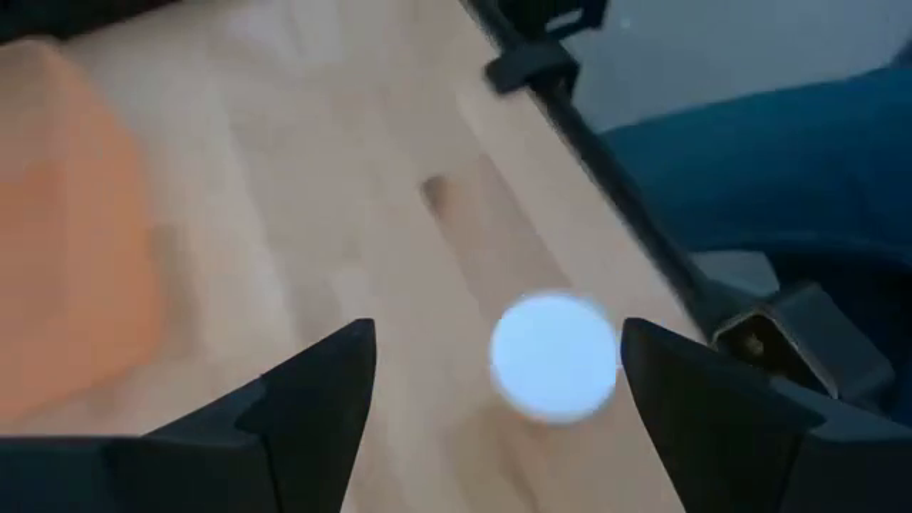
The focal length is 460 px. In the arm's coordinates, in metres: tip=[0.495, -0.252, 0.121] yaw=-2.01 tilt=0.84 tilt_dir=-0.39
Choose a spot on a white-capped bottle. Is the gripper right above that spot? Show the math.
White-capped bottle: pixel (556, 358)
Where the gripper would land: (500, 391)
Offset right in the image ≈ 0.020 m
Offset up in the image ≈ 0.012 m
Image right, in the arm's axes = (cos(yaw), sin(yaw)) = (cos(-2.01), sin(-2.01)) = (-0.425, -0.905)
Image up, in the arm's axes = (-sin(yaw), cos(yaw)) = (0.905, -0.425)
Move = offset right × image right + offset up × image up = 0.020 × (-0.425, -0.905) + 0.012 × (0.905, -0.425) = (0.002, -0.023) m
Target = tip + move = (0.495, -0.252) + (0.002, -0.023) = (0.497, -0.275) m
Distance to move = √(0.002² + (-0.023)²) = 0.023 m
Lined up (within 0.02 m)? 0.023 ≥ 0.02, so no
